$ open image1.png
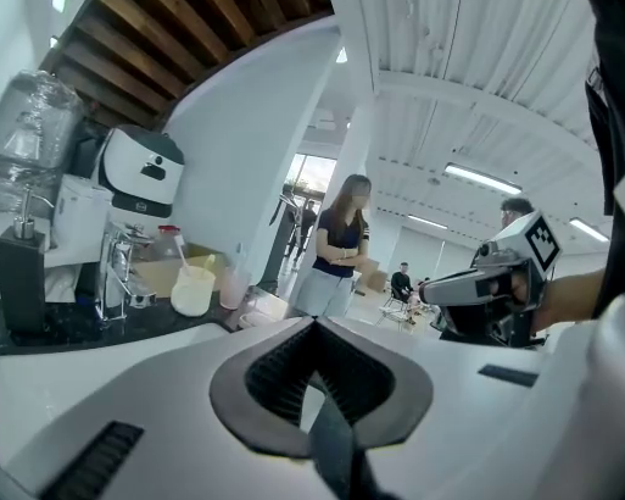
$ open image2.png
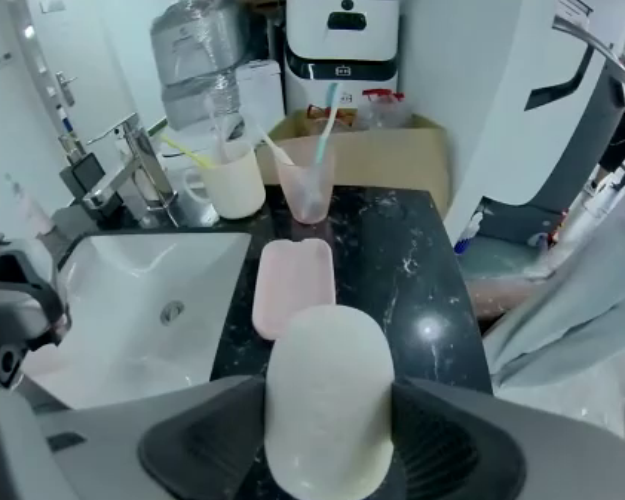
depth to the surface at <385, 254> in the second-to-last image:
4.67 m
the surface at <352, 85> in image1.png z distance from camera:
1.39 m
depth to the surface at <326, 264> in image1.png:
1.25 m
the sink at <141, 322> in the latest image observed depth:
0.41 m
